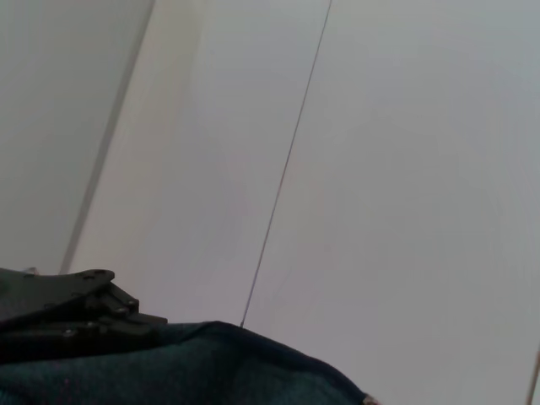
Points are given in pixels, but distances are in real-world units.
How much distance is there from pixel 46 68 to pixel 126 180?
1.060ft

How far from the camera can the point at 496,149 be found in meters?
0.480

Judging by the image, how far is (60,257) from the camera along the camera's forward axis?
3.903 feet

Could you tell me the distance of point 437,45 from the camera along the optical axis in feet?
1.832

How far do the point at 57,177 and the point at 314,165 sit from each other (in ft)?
2.445

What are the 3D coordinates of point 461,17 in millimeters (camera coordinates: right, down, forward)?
(195, -197, 543)

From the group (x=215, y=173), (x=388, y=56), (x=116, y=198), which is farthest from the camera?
(x=116, y=198)

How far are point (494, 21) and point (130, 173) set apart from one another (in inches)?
30.67

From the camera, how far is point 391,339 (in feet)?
1.685

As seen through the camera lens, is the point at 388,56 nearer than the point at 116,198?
Yes

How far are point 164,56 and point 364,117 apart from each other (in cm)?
62.5

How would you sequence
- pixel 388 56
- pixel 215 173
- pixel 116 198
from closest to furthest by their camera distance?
pixel 388 56
pixel 215 173
pixel 116 198

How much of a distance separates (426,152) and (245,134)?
33.5cm

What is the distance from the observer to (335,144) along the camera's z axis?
64.4cm

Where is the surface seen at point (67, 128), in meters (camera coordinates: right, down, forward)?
(-0.475, -0.174, 1.178)

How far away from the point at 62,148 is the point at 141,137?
22.4 centimetres

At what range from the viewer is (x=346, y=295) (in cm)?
57.2

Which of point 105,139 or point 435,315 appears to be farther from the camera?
point 105,139

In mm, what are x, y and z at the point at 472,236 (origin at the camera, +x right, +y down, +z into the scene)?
(182, 30, 476)

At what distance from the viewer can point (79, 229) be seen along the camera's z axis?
1209 mm

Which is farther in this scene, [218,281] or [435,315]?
[218,281]

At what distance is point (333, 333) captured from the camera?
571mm

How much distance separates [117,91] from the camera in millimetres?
1234
